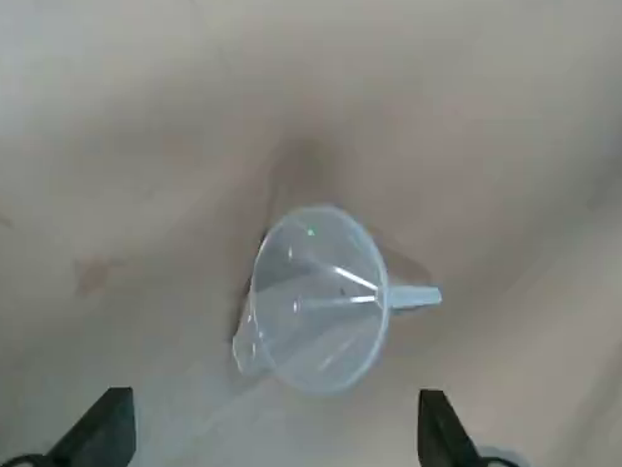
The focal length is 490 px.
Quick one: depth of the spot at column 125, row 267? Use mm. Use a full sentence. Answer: The spot at column 125, row 267 appears at a camera distance of 230 mm.
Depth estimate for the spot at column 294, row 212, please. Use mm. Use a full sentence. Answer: In camera coordinates, the spot at column 294, row 212 has a depth of 263 mm.
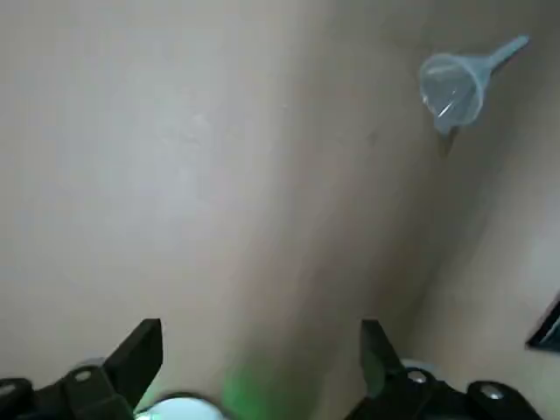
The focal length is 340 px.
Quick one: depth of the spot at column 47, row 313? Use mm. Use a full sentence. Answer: The spot at column 47, row 313 appears at a camera distance of 545 mm.
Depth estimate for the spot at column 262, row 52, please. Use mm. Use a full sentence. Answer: In camera coordinates, the spot at column 262, row 52 has a depth of 409 mm.
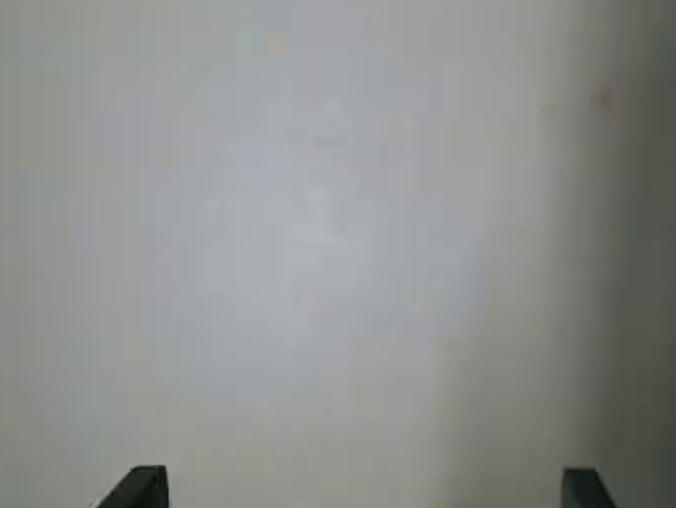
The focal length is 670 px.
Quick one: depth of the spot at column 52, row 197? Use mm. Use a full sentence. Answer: The spot at column 52, row 197 appears at a camera distance of 631 mm.
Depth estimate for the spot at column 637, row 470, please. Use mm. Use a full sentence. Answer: In camera coordinates, the spot at column 637, row 470 has a depth of 614 mm.
